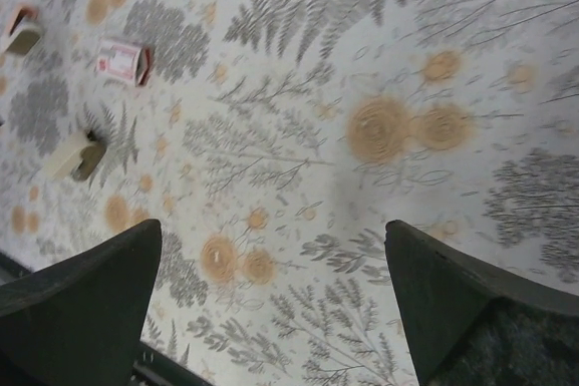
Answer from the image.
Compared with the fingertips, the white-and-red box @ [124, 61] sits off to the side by 149 mm left.
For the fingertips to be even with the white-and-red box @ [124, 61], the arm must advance 258 mm.
